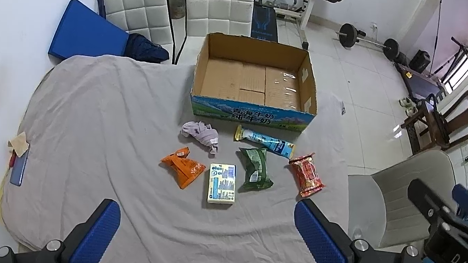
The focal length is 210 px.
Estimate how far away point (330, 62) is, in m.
1.691
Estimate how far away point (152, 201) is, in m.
0.480
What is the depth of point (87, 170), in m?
0.504
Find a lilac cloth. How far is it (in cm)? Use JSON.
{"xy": [208, 136], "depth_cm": 53.0}
